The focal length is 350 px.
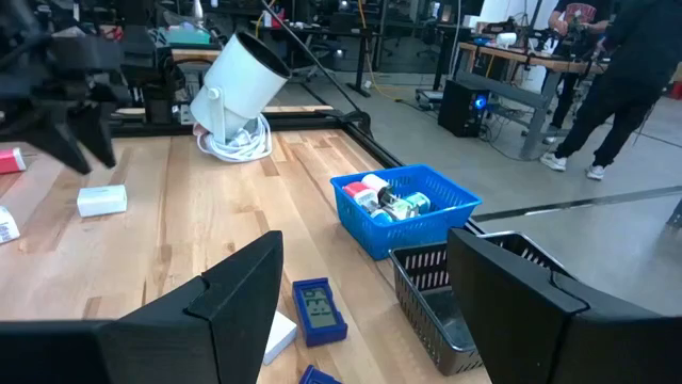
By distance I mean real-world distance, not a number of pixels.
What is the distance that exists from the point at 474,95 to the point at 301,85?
2.228m

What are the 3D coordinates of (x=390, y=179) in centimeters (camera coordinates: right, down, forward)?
(6.9, -1.7, 47.3)

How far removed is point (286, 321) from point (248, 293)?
22.8cm

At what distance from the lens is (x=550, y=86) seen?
111.70 inches

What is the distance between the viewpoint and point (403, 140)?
3278mm

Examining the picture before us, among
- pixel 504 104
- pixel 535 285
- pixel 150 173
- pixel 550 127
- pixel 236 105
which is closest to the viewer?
pixel 535 285

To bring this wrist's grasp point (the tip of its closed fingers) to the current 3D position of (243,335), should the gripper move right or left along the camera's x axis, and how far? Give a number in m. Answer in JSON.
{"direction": "left", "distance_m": 0.031}

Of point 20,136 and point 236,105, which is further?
point 236,105

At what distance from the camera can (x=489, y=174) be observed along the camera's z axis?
274.7cm

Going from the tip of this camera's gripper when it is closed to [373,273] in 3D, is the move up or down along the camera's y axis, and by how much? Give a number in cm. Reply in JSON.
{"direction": "down", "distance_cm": 6.9}

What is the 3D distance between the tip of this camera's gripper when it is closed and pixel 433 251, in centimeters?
24.2

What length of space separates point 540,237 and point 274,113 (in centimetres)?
185.3

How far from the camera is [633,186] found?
276.8cm

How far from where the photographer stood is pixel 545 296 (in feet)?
0.210

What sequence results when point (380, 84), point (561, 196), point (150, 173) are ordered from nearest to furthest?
1. point (150, 173)
2. point (561, 196)
3. point (380, 84)

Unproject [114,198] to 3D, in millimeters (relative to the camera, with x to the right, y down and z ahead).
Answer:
(-277, 9, 423)

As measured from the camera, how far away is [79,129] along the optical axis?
404 mm

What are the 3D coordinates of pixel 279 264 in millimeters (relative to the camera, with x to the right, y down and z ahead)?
(-18, 21, 102)

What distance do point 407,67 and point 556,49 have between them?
225.9 centimetres

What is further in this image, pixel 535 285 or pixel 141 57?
pixel 141 57

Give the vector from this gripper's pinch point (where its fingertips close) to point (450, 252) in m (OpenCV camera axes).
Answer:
(0.022, -0.001, -0.007)

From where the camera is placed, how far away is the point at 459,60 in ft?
12.644

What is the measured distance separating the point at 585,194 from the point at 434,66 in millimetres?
2635

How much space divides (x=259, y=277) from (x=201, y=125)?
0.569 m

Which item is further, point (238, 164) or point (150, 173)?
point (238, 164)

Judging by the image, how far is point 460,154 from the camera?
10.124ft

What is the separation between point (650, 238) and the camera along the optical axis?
2.095 metres
